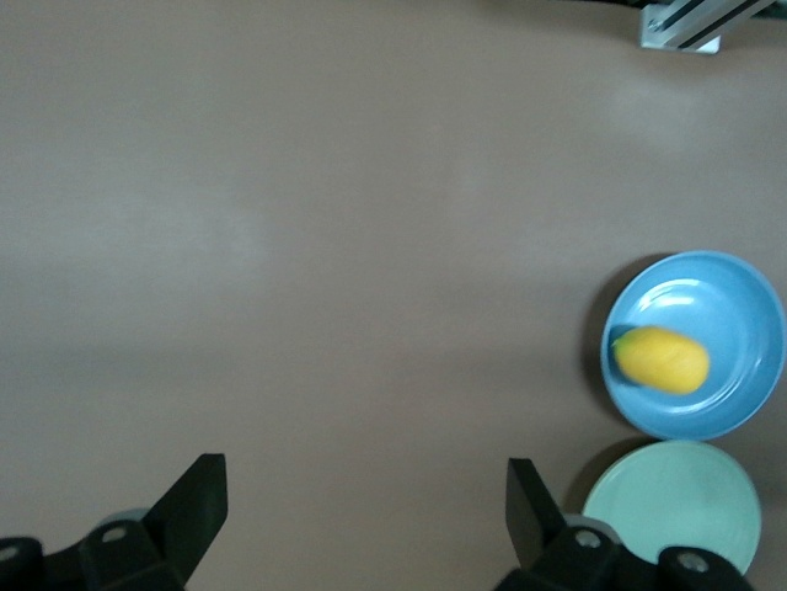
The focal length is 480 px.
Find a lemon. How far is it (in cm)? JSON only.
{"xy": [663, 360], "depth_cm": 44.7}
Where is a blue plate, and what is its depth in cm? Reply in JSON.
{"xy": [726, 395], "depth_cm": 50.6}
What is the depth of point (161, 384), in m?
0.475
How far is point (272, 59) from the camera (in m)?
0.457
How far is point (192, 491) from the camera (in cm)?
12.9
